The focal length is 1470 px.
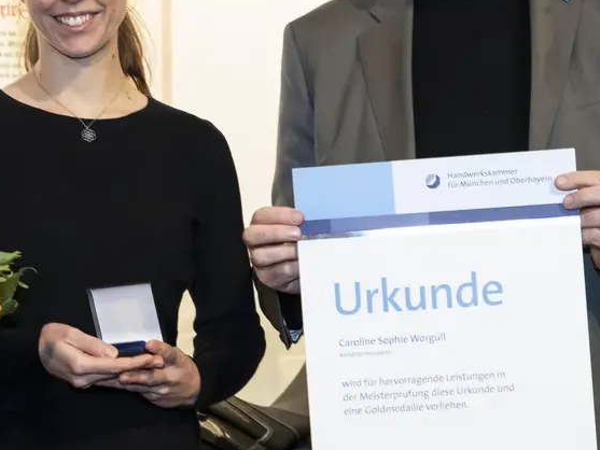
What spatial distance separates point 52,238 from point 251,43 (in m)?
2.22

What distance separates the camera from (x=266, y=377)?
453 cm

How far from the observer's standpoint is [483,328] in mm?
2199

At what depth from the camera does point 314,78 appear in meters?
2.44

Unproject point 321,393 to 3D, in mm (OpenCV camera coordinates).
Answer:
(30, 248, 2186)

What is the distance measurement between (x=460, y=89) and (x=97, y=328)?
2.27ft

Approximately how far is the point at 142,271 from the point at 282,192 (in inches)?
10.6

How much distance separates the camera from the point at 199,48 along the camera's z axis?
4463 mm

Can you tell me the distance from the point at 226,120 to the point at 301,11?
417 mm

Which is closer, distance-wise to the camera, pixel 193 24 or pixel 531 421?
pixel 531 421

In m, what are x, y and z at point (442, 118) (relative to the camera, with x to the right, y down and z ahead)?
(0.22, -0.17, 2.36)

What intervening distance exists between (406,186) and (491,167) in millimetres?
123

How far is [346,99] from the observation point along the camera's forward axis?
238 cm

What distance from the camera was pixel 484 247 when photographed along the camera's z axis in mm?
2192

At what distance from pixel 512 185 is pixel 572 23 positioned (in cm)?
35

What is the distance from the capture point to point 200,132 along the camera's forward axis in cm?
260

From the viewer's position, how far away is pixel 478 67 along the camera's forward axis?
240 centimetres

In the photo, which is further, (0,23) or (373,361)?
(0,23)

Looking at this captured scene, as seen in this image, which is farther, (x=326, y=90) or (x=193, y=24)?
(x=193, y=24)

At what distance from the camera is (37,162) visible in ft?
8.02

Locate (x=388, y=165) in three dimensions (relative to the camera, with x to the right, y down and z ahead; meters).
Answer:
(0.13, -0.09, 2.18)
